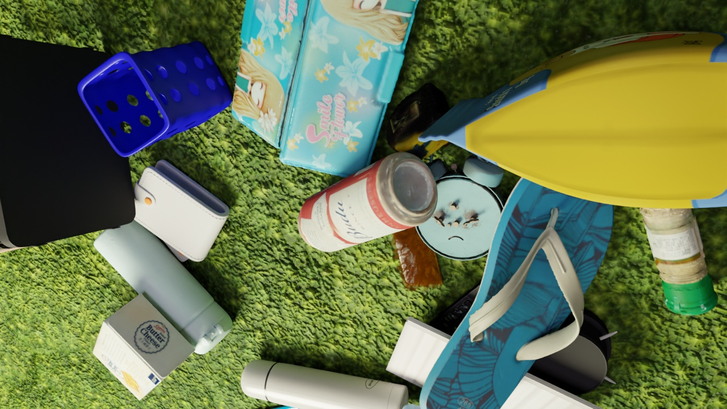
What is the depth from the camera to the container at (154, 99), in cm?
54.5
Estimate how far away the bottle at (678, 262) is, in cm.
46.3
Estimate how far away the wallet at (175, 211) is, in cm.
66.3
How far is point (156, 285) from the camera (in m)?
0.661
